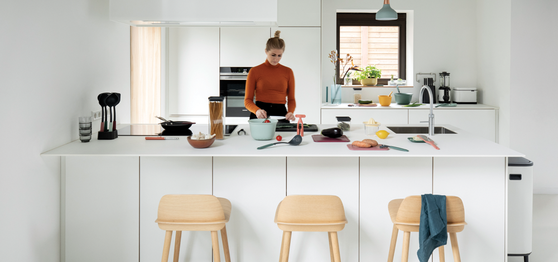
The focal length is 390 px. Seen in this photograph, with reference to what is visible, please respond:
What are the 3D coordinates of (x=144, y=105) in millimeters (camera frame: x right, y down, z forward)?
(-1341, -254, 3945)

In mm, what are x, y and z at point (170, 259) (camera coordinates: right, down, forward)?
(-638, 757, 2322)

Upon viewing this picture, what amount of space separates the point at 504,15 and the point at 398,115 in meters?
1.53

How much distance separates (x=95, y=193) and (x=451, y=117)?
3.76m

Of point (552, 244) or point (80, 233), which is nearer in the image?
point (80, 233)

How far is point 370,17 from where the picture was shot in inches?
202

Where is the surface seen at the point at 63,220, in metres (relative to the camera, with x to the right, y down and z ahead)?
(-1.25, 0.52, 2.29)

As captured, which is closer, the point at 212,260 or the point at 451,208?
the point at 451,208

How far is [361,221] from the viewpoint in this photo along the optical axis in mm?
2297

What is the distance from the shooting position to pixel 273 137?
249cm

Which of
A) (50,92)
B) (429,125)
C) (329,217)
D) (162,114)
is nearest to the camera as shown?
(329,217)

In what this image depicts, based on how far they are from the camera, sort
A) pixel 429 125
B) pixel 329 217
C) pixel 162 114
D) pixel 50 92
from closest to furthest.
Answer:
1. pixel 329 217
2. pixel 50 92
3. pixel 429 125
4. pixel 162 114

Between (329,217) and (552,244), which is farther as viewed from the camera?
(552,244)

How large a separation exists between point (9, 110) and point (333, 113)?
323cm

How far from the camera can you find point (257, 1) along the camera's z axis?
8.53 ft

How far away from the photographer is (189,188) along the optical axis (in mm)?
2287

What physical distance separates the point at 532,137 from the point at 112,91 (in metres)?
4.16

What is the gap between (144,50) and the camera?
388 centimetres

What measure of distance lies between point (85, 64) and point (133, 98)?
114 cm

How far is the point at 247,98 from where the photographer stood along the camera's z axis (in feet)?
10.7

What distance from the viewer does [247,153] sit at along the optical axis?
2066 millimetres

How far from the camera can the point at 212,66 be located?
445 cm

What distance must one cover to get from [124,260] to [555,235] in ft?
10.6
